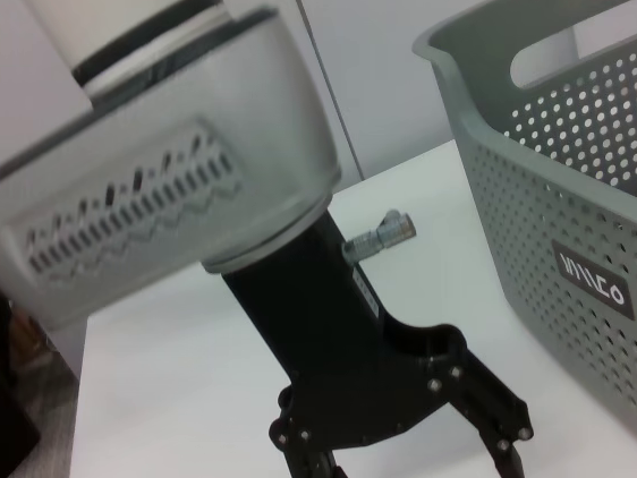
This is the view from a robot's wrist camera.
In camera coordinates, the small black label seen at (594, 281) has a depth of 30.4 cm.
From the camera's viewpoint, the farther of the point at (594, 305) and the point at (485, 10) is the point at (485, 10).
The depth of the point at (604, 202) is 25.4 cm.
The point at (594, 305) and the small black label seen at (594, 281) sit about 1.7 cm from each other.
